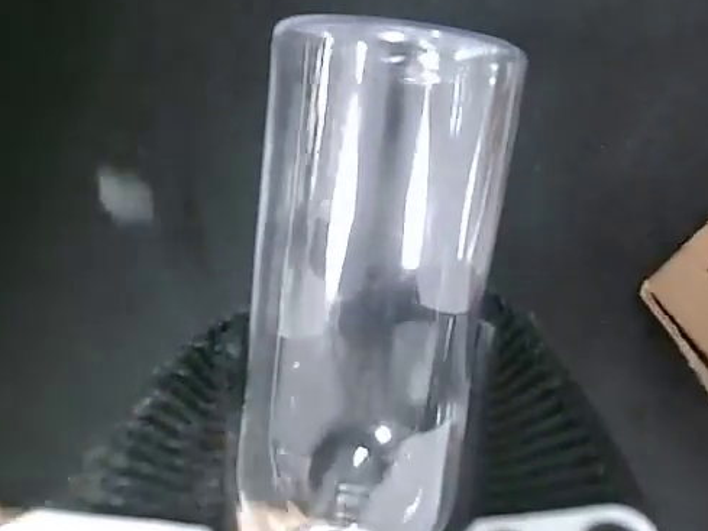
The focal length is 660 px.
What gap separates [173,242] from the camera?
0.561 ft

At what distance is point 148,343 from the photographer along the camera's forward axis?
0.603 ft

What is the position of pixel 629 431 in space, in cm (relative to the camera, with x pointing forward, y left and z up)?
(18.8, -7.9, -4.8)

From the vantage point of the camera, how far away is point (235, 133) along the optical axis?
15.9cm

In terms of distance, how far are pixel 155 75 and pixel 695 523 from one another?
7.87 inches

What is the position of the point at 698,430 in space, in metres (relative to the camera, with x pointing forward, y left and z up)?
(0.187, -0.099, -0.047)

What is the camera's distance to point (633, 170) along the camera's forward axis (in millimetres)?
157

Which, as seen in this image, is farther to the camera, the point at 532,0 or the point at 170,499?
the point at 532,0

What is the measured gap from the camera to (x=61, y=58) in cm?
15.4

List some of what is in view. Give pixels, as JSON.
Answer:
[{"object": "clear bottle", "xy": [380, 262]}]

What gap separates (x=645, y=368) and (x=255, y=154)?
0.392 ft

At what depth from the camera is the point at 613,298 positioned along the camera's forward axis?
0.557ft

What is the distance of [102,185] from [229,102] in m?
0.039

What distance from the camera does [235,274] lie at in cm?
17.5

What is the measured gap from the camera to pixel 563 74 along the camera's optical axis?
14.9cm

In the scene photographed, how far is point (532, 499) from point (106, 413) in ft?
0.465

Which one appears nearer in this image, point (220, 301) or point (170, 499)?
point (170, 499)

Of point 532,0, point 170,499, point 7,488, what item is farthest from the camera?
point 7,488
